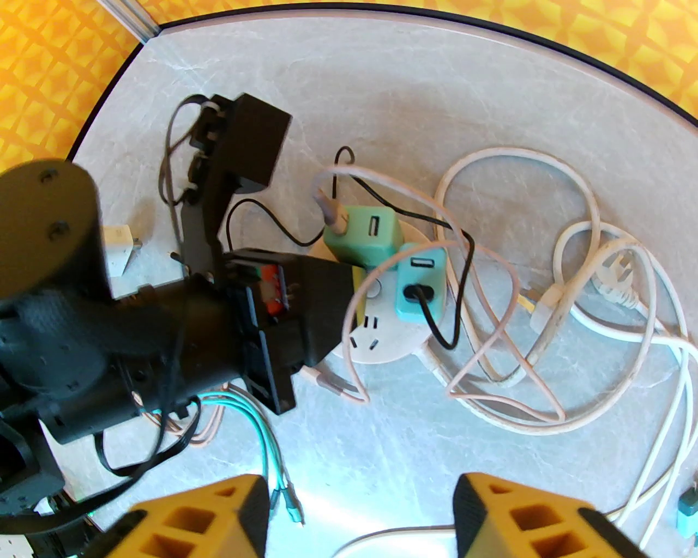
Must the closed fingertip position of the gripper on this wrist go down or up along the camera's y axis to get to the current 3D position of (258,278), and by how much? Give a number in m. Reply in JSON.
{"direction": "up", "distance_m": 0.058}

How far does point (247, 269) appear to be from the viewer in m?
0.16

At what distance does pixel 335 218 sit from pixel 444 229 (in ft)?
0.34

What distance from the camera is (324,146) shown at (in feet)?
0.97

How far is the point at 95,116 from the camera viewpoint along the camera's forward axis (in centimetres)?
42.7

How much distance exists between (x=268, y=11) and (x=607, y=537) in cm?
56.7

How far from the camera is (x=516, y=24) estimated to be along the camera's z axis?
0.894ft

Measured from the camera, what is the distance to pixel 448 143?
0.27 metres

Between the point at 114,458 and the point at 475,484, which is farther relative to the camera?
the point at 114,458

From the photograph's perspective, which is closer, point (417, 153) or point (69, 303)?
point (69, 303)

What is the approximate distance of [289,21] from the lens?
33.9 cm

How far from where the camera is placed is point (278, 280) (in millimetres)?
153

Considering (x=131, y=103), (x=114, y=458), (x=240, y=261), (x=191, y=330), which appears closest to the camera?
(x=191, y=330)

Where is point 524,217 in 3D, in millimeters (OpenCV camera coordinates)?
(130, -63, 252)

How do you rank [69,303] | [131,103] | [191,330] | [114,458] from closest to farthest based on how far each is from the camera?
[69,303]
[191,330]
[114,458]
[131,103]

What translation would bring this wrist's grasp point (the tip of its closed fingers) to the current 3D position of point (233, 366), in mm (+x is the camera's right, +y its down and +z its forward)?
(-57, -18, 71)

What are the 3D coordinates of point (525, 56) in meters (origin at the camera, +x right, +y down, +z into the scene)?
(0.171, -0.242, 0.267)

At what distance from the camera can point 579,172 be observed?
0.803 feet

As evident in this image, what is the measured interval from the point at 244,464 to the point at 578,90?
0.46 meters

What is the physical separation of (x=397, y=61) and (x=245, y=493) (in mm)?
361

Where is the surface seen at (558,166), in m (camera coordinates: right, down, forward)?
(0.165, -0.107, 0.245)

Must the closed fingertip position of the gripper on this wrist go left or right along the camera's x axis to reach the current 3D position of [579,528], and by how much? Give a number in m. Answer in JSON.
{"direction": "right", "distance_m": 0.046}

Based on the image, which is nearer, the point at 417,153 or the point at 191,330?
the point at 191,330

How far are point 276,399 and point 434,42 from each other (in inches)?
13.87

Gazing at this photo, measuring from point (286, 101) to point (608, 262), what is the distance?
0.32 m

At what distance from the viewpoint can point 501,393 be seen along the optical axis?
24.0cm

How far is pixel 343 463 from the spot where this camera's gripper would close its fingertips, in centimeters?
18.4
